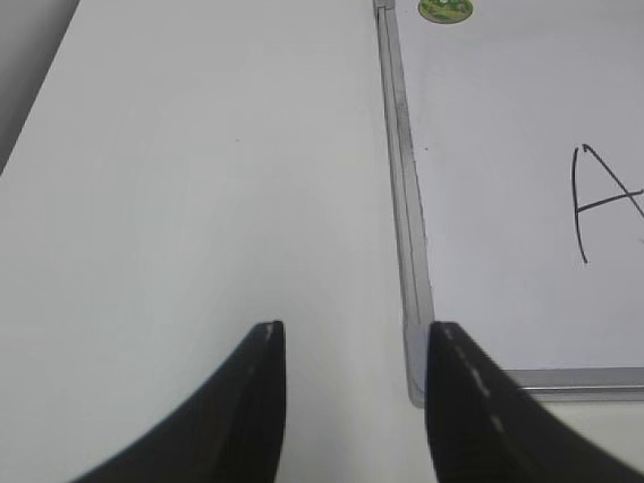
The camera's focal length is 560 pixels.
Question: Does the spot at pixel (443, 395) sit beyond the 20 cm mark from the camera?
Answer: nope

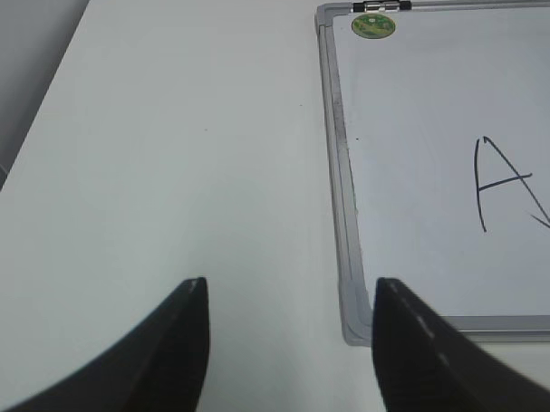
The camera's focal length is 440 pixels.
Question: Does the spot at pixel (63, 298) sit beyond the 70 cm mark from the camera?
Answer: nope

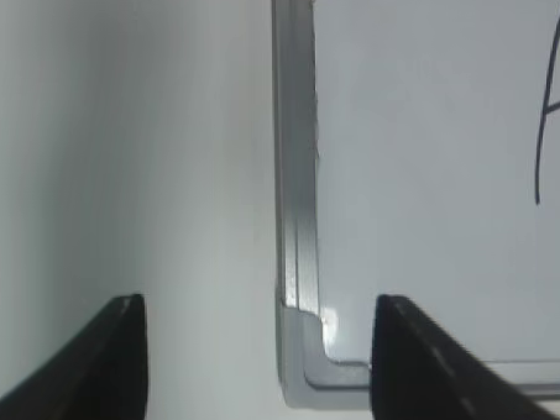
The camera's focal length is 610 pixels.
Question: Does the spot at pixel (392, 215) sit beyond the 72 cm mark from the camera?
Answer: nope

